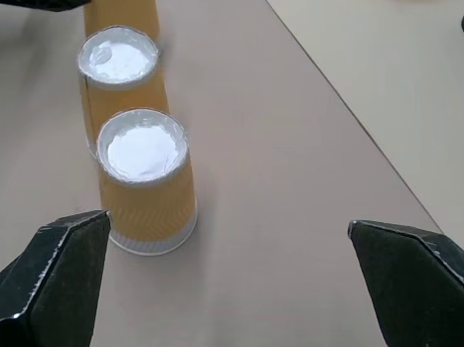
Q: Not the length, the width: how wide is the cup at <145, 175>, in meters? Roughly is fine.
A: 0.05 m
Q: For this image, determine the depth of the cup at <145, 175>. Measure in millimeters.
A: 206 mm
